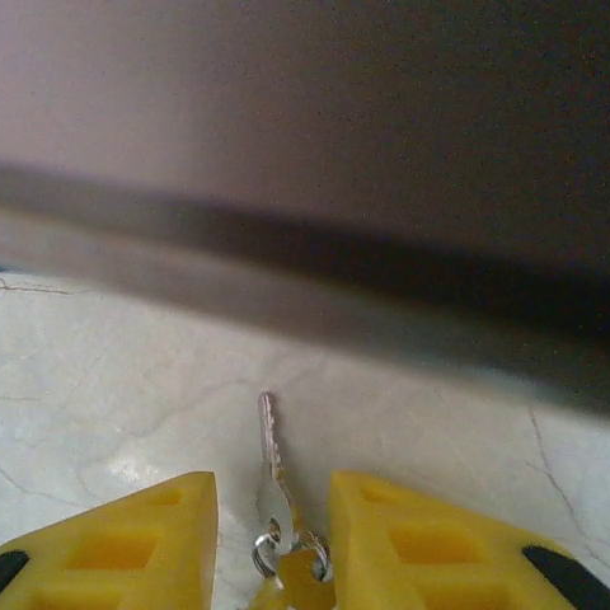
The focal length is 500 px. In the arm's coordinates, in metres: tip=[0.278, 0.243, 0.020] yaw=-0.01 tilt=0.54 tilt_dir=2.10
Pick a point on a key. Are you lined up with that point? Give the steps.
Key: at (268, 450)
Spot straight below the gripper: (285, 478)
Error right in the picture ≈ -0.003 m
Error up in the picture ≈ 0.006 m
Picture right, in the arm's axes = (cos(yaw), sin(yaw)) = (cos(-0.01), sin(-0.01)) = (1.000, -0.010)
Picture up, in the arm's axes = (-sin(yaw), cos(yaw)) = (0.010, 1.000)
Move = error right · picture right + error up · picture up = -0.003 · (1.000, -0.010) + 0.006 · (0.010, 1.000) = (-0.003, 0.006) m
New position = tip + move = (0.278, 0.243) + (-0.003, 0.006) = (0.275, 0.249) m
Length of the move = √((-0.003)² + 0.006²) = 0.007 m
Lined up (within 0.02 m)? 0.007 < 0.02, so yes
